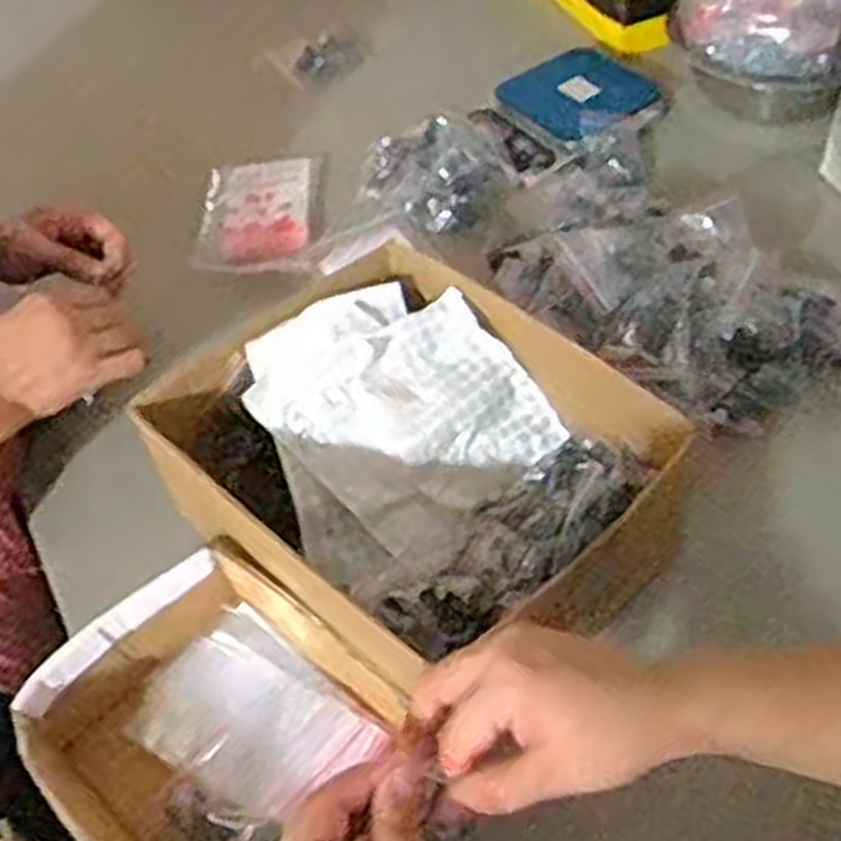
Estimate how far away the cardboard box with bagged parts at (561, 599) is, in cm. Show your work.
Endpoints: (231, 328), (614, 618)
Real size ≈ 34.9 cm
Size in the image = √((614 - 231)² + (618 - 328)²) = 480 px
Focal length ≈ 1040 px
Depth = focal length · real size / size in the image = 1040 · 34.9 / 480 = 75.6 cm
